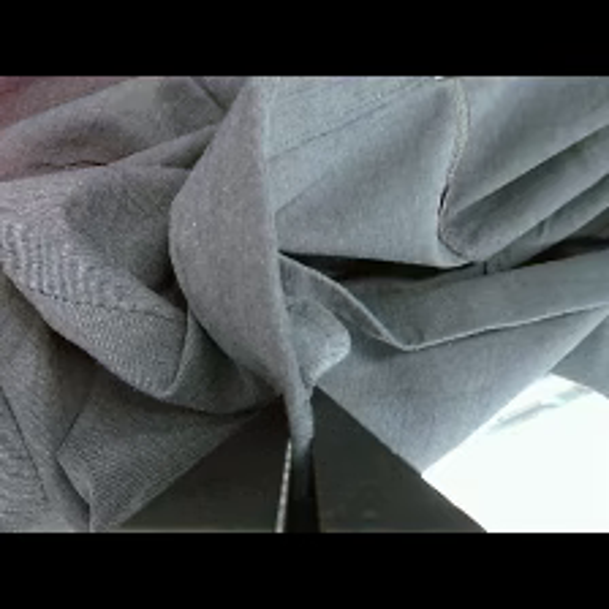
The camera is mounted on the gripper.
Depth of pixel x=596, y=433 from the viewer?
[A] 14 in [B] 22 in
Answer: [A]
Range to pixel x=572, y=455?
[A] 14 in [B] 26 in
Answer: [A]
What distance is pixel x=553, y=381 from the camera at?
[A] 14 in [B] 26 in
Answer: [A]
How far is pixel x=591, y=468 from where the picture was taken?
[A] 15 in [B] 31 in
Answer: [A]
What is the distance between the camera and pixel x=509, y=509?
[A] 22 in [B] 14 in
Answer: [B]
